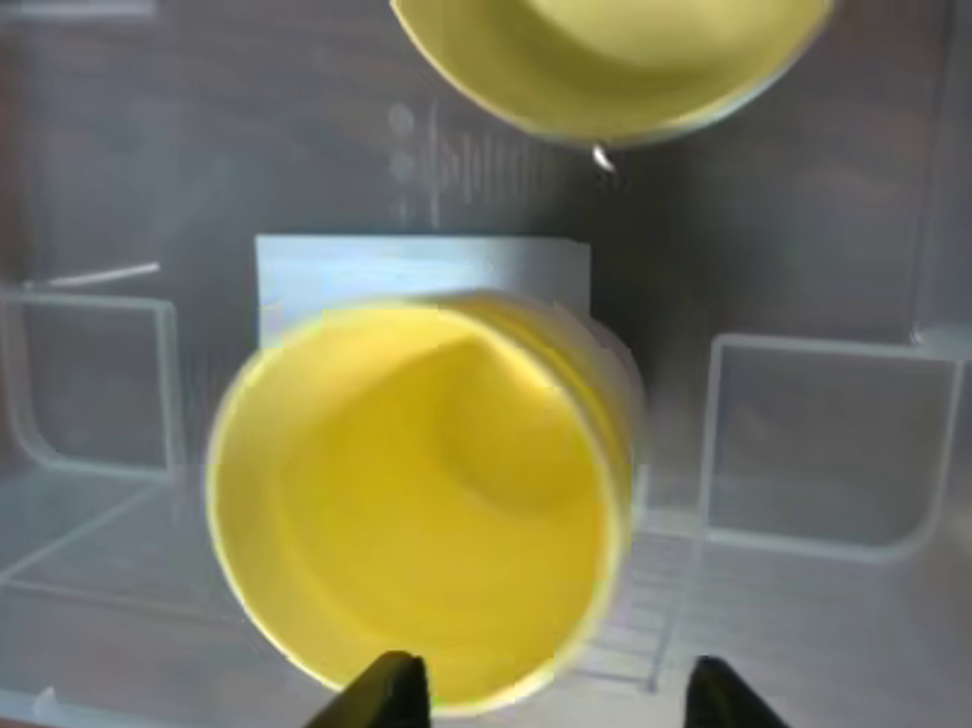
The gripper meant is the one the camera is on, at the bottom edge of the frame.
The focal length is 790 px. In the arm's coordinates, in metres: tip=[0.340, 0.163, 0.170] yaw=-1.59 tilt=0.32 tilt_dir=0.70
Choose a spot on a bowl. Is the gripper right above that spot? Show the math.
Bowl: pixel (603, 59)
Where the gripper would land: (661, 437)
Error right in the picture ≈ -0.018 m
Error up in the picture ≈ 0.117 m
Picture right, in the arm's axes = (cos(yaw), sin(yaw)) = (cos(-1.59), sin(-1.59)) = (-0.019, -1.000)
Picture up, in the arm's axes = (-sin(yaw), cos(yaw)) = (1.000, -0.019)
Move = error right × picture right + error up × picture up = -0.018 × (-0.019, -1.000) + 0.117 × (1.000, -0.019) = (0.117, 0.016) m
Goal = tip + move = (0.340, 0.163) + (0.117, 0.016) = (0.457, 0.179) m
Length of the move = √(0.117² + 0.016²) = 0.118 m
Lined up (within 0.02 m)? 0.118 ≥ 0.02, so no
